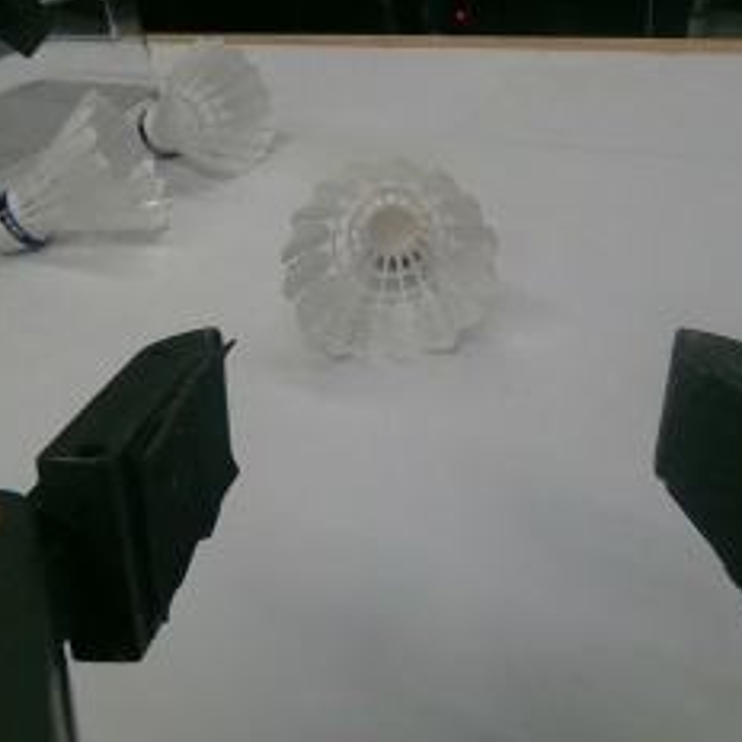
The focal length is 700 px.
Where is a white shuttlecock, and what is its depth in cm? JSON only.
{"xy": [391, 247], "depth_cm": 22.2}
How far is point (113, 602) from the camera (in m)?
0.073
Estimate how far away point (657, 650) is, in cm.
13.7
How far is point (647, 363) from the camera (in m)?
0.204
